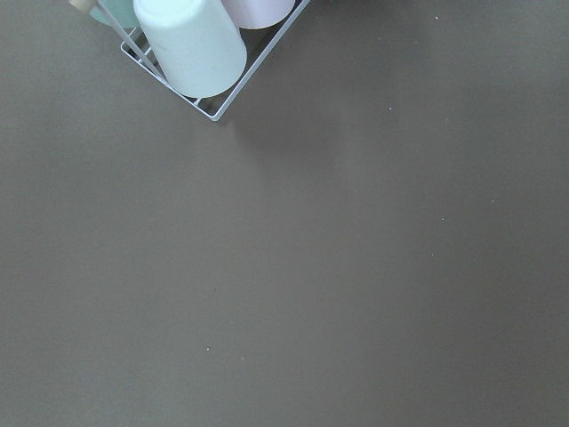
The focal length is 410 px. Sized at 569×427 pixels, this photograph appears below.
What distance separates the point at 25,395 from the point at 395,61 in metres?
0.550

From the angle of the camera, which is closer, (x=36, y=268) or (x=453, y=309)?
(x=453, y=309)

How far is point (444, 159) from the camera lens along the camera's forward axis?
440 mm

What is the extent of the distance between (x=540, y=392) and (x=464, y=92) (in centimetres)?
32.1

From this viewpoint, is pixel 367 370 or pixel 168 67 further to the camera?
pixel 367 370

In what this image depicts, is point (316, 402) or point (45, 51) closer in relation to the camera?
point (316, 402)

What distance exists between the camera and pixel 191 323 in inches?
17.66

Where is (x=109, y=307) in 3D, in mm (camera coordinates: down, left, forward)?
(101, 193, 456)

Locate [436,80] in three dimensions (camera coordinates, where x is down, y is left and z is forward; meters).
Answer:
(-0.146, -0.164, 0.446)

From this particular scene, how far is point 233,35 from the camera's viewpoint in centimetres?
34.6

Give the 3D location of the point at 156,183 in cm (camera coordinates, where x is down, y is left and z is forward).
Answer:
(-3.6, 14.4, 46.2)

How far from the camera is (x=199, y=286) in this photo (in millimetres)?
451

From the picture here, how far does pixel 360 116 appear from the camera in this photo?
45.0cm

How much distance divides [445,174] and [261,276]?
8.82 inches

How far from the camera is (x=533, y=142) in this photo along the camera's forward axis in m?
0.435

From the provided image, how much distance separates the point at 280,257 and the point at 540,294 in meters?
0.271

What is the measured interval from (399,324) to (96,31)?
47.3 centimetres

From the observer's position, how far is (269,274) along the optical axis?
44.6 cm

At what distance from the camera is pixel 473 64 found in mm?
445

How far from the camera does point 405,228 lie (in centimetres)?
43.8

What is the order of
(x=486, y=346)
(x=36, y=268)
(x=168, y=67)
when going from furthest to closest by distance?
1. (x=36, y=268)
2. (x=486, y=346)
3. (x=168, y=67)

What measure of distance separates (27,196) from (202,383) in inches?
11.44

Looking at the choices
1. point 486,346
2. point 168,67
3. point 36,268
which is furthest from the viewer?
point 36,268
